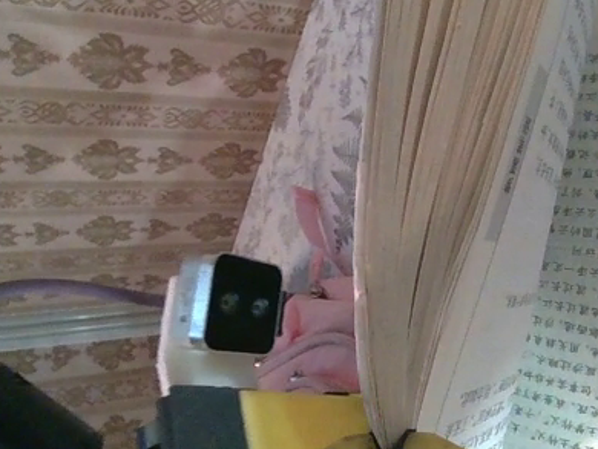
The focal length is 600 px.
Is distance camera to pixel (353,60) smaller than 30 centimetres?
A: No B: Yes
A: No
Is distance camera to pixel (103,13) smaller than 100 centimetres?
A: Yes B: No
A: Yes
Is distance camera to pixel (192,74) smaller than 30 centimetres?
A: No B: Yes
A: No
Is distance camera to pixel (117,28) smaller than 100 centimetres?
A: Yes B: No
A: Yes
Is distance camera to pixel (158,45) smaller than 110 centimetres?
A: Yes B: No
A: Yes
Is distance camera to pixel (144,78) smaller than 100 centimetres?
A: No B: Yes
B: Yes
